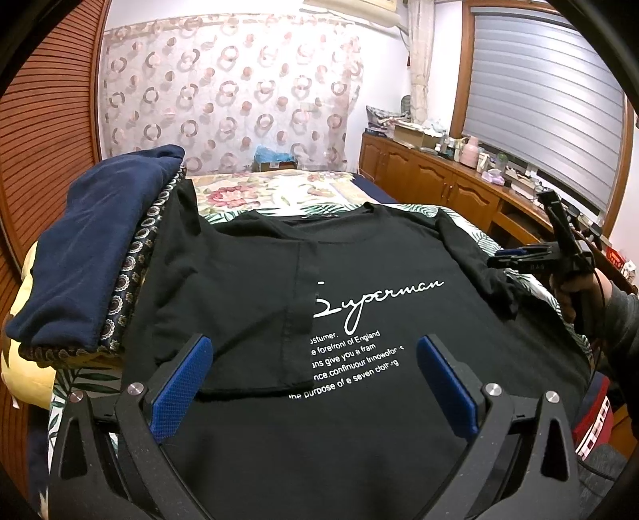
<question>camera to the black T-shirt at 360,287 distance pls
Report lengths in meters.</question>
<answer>About 0.253 m.</answer>
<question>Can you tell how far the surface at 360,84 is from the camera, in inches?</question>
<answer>Approximately 69.8 in.</answer>
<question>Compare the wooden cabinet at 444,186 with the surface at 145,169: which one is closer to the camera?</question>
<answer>The surface at 145,169, it seems.</answer>
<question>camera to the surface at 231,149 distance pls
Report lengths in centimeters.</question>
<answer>Close to 179.1 cm.</answer>
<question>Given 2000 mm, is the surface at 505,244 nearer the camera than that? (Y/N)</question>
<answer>Y.</answer>
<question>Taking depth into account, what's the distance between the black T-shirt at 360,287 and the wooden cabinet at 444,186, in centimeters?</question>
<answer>Around 155.6 cm.</answer>
